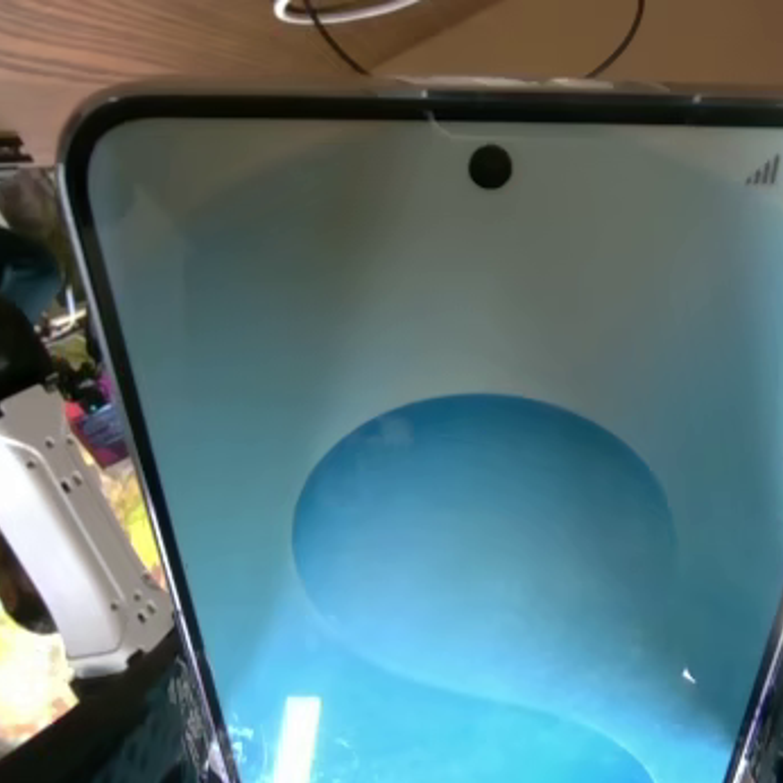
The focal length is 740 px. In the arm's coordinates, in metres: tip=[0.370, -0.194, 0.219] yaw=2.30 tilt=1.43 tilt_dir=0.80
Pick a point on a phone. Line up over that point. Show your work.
Phone: pixel (494, 308)
Going straight down, the gripper lands at: (480, 668)
Error right in the image: about 0.023 m
Error up in the image: about 0.013 m
Image right, in the arm's axes = (cos(yaw), sin(yaw)) = (cos(2.30), sin(2.30)) = (-0.666, 0.746)
Image up, in the arm's axes = (-sin(yaw), cos(yaw)) = (-0.746, -0.666)
Move = error right * image right + error up * image up = 0.023 * (-0.666, 0.746) + 0.013 * (-0.746, -0.666) = (-0.025, 0.008) m
Target = tip + move = (0.370, -0.194) + (-0.025, 0.008) = (0.345, -0.186) m
Length of the move = sqrt((-0.025)^2 + 0.008^2) = 0.026 m
Lined up already (within 0.02 m)? 0.026 >= 0.02, so no
